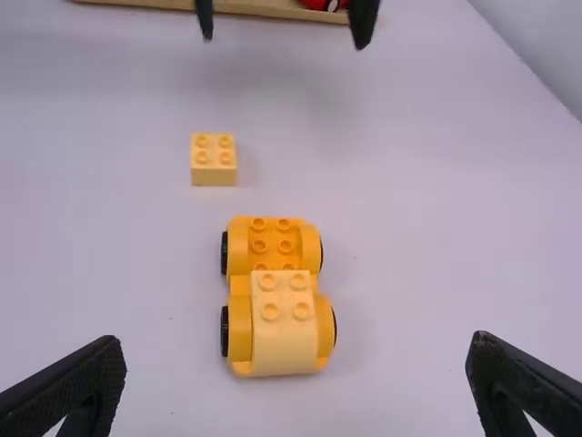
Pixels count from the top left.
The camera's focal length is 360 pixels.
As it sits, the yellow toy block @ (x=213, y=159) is 0.02m tall.
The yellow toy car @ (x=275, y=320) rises 0.04m from the table.
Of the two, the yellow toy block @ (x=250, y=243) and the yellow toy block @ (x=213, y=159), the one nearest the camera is the yellow toy block @ (x=250, y=243).
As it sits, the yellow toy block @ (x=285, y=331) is 0.04m tall.
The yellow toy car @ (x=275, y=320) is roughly 0.05m across.
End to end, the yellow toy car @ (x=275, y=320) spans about 0.09m.
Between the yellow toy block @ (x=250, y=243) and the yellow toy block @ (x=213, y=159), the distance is 0.07m.
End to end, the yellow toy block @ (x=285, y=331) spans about 0.05m.
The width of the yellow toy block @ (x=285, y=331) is 0.03m.
